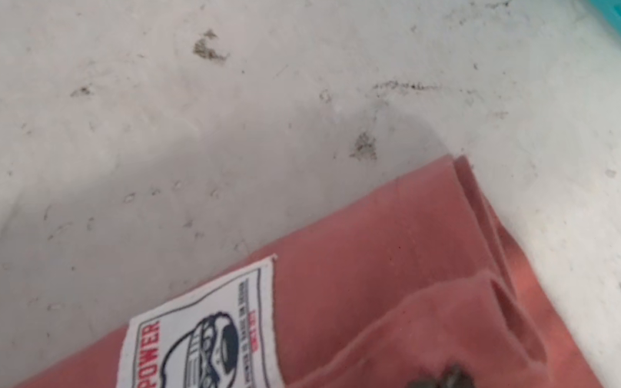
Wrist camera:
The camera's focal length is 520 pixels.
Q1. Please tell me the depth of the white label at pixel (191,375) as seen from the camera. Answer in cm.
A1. 13

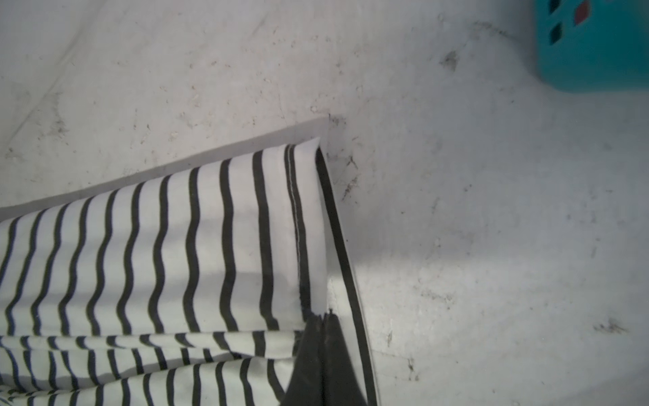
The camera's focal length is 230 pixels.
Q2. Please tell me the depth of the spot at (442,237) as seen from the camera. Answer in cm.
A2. 12

